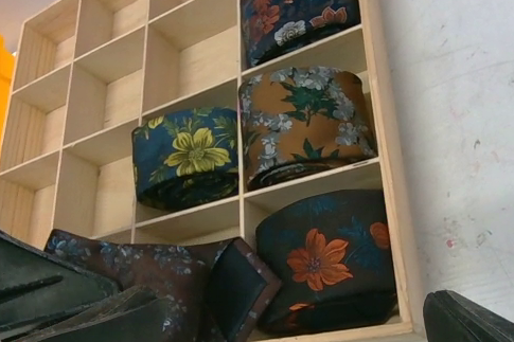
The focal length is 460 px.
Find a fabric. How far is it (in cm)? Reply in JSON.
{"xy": [308, 137], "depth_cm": 31.9}
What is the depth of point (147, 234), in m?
0.394
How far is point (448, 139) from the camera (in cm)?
33.3
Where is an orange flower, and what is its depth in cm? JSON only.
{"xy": [315, 262], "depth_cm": 28.1}
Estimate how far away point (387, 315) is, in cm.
28.6
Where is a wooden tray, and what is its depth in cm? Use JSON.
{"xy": [130, 57], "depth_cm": 50.3}
